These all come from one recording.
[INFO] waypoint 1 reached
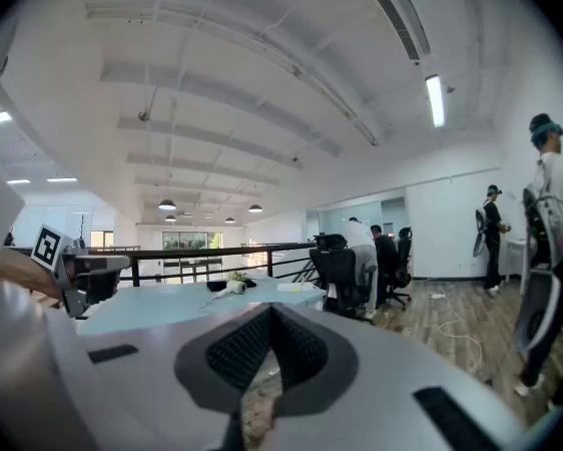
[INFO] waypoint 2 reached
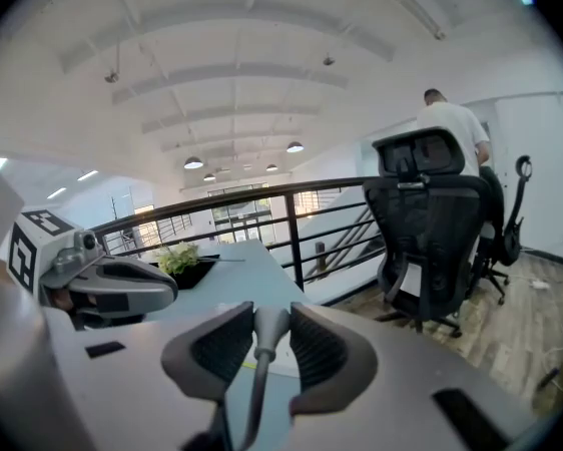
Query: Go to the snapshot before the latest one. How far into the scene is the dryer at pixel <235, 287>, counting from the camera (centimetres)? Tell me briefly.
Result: Roughly 86cm.
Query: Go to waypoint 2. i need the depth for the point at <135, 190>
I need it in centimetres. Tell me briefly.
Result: Depth: 396cm.
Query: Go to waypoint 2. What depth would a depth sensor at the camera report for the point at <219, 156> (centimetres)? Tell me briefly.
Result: 557cm.
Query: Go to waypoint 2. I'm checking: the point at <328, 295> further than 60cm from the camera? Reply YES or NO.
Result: YES.
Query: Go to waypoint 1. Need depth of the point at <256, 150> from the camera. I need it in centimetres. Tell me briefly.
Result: 411cm or so.
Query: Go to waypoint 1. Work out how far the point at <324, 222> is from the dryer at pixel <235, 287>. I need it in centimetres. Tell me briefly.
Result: They're about 594cm apart.
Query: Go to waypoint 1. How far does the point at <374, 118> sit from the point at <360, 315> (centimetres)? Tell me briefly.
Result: Roughly 372cm in a straight line.
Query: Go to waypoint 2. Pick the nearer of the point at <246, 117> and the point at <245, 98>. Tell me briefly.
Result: Looks like the point at <245, 98>.
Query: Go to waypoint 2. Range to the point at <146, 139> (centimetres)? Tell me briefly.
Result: Depth: 342cm.
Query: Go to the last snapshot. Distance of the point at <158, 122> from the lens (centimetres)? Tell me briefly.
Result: 298cm or so.
